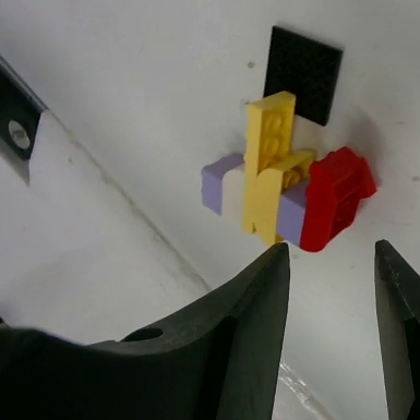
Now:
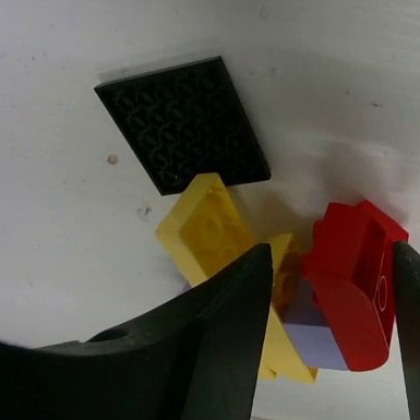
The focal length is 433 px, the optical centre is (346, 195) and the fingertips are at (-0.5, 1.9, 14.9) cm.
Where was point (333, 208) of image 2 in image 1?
[344, 150]
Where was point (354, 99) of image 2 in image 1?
[391, 111]
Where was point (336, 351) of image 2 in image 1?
[296, 229]
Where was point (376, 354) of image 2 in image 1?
[319, 241]
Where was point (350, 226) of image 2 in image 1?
[347, 163]
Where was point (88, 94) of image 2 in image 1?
[266, 25]
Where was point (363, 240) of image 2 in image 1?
[350, 175]
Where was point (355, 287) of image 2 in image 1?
[330, 190]
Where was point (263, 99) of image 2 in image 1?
[349, 83]
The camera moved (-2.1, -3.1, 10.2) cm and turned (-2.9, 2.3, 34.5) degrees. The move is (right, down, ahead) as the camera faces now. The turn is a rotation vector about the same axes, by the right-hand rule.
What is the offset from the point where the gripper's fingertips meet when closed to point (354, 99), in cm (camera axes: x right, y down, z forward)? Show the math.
Same point in image 1: (391, 111)
Lens distortion: small
With the camera's turn undone = (391, 111) rotated by (2.9, -2.3, -34.5) degrees = (312, 84)
Disparity in x = 312 - 354 = -42 px
Pixels from centre = 312 - 346 = -34 px
Depth = (focal length · move right - pixels from centre · move ahead) / disparity = (433 · (-2.1) - (-34) · 10.2) / (-42) = (-909.3 - (-346.8)) / (-42) = -562.5 / (-42) = 13.4 cm
Right of the camera = (x - centre x) · depth / focal length = (354 - 346) · 13.4 / 433 = 0.2 cm
Down from the camera = (y - centre y) · depth / focal length = (99 - 195) · 13.4 / 433 = -3.0 cm
Offset = (right, down, depth) - fingertips = (0.2, -3.0, 13.4) - (-0.5, 1.9, 14.9) = (0.7, -4.9, -1.5) cm
Between the fingers? no
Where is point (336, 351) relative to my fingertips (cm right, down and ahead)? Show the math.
Same point in image 1: (296, 229)
Lens distortion: small
With the camera's turn undone = (296, 229) rotated by (2.9, -2.3, -34.5) degrees = (301, 236)
Disparity in y = 236 - 351 = -115 px
Pixels from centre = 236 - 195 = 41 px
Depth = (focal length · move down - pixels from centre · move ahead) / disparity = (433 · (-3.1) - 41 · 10.2) / (-115) = (-1342.3 - 418.2) / (-115) = -1760.5 / (-115) = 15.3 cm
Right of the camera = (x - centre x) · depth / focal length = (336 - 346) · 15.3 / 433 = -0.4 cm
Down from the camera = (y - centre y) · depth / focal length = (351 - 195) · 15.3 / 433 = 5.5 cm
Offset = (right, down, depth) - fingertips = (-0.4, 5.5, 15.3) - (-0.5, 1.9, 14.9) = (0.1, 3.6, 0.4) cm
Between the fingers? no
